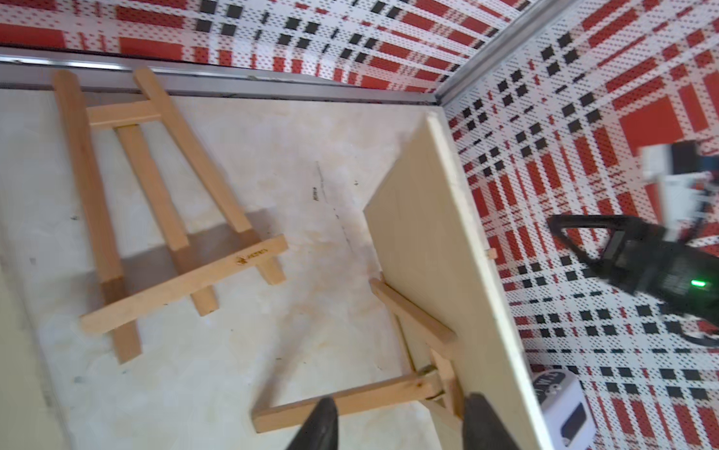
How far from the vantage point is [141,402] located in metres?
0.353

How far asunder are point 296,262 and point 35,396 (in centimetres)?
26.0

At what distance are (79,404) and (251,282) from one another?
0.588 feet

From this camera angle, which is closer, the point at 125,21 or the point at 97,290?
the point at 97,290

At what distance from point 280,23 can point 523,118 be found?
0.478 meters

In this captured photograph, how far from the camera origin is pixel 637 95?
479 mm

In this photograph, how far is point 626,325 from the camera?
1.790 feet

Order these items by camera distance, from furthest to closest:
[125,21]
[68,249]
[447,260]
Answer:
[125,21], [68,249], [447,260]

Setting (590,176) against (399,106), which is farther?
(399,106)

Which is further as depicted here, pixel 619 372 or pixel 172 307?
pixel 619 372

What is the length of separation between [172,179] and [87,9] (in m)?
0.184

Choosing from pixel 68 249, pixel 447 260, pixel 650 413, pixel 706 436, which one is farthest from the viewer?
pixel 650 413

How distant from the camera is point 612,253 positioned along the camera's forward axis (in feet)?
0.946

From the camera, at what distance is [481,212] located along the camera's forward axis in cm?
76.3

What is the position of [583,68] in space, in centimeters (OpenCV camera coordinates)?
(40.0, -26.0, 53.5)

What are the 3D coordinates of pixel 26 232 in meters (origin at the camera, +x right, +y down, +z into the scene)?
(-0.308, 0.007, 0.348)

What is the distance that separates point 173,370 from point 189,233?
14.1 cm

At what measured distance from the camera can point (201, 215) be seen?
1.399 feet

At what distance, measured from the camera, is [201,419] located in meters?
0.371

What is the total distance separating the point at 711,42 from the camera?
402mm

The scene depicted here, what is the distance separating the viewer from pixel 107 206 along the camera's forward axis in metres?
0.366

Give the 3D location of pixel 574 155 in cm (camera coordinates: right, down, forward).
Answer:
(40.8, -12.4, 57.1)

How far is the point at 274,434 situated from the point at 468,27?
672 millimetres
